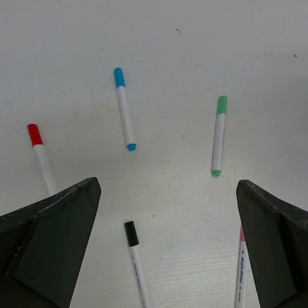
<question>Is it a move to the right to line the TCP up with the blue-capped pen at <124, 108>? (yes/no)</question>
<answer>no</answer>
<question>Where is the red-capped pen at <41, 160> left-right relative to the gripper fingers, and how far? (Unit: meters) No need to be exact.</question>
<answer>left: 0.17 m</answer>
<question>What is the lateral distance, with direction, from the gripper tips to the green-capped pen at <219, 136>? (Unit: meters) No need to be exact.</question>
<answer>right: 0.07 m</answer>
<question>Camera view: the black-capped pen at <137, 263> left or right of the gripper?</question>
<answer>left</answer>
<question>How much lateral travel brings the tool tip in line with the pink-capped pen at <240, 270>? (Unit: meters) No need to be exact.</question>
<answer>right: 0.09 m</answer>
